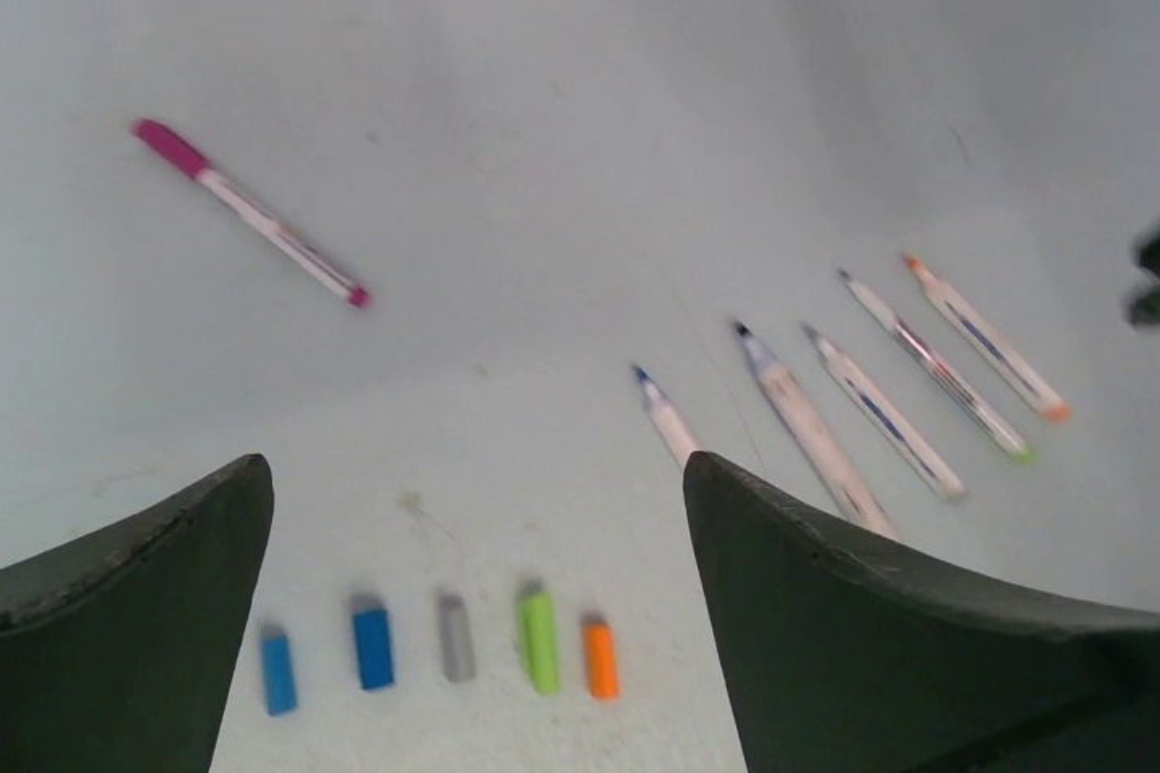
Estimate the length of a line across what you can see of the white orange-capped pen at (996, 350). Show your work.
Actual span ≈ 12.0 cm
Endpoints: (904, 255), (1064, 420)
Span in pixels = √((1064 - 904)² + (420 - 255)²) = 230 px
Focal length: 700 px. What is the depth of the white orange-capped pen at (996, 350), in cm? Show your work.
Distance = focal length · actual span / span in pixels = 700 · 12.0 / 230 = 36.5 cm
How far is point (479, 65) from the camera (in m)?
0.374
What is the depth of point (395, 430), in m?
0.324
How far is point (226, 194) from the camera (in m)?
0.331
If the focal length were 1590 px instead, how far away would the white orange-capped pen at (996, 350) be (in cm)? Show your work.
Distance = focal length · actual span / span in pixels = 1590 · 12.0 / 230 = 83.0 cm
